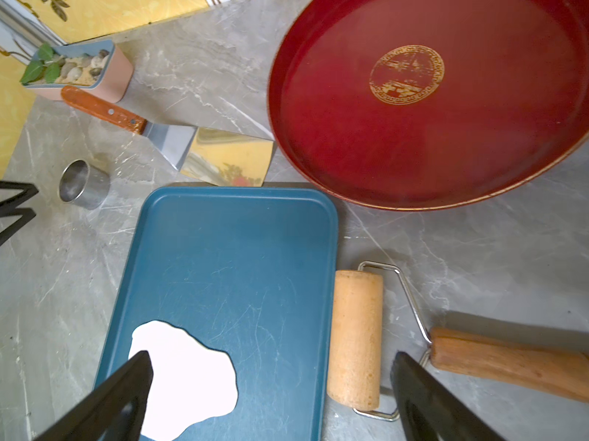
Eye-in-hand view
[request] how much do we shift the wrist sideways to center the fingers on the scraper near (221,157)
[reply] Left 6.4 centimetres
[request] Teleop check — nudging the hand 40 centimetres forward, would it still be short of the scraper near (221,157)?
[reply] Nope
[request] What distance is the roller near (351,368) from the robot's fingertips?
[reply] About 12.7 centimetres
